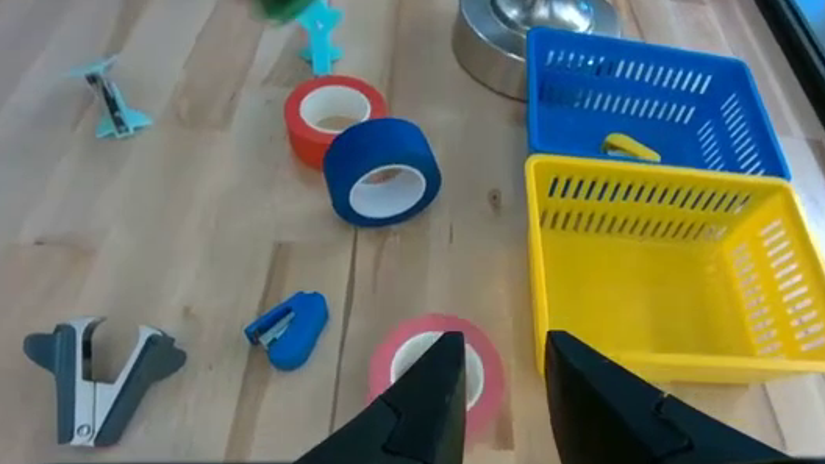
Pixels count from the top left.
Input: Measure the width of the blue tape roll at (378, 149) from the image. (Unit: inches) Answer in a sentence.
Output: The real width of the blue tape roll at (378, 149) is roughly 2.2 inches.
Input: How much distance separates the camera from the blue tape roll at (378, 149), in inches? Answer in a sentence.
Output: Relative to the camera, the blue tape roll at (378, 149) sits at a depth of 10.0 inches.
Input: Let me know the depth of the pink tape roll at (416, 335). (Unit: inches) Answer in a sentence.
Output: The camera sees the pink tape roll at (416, 335) at a depth of 9.5 inches.
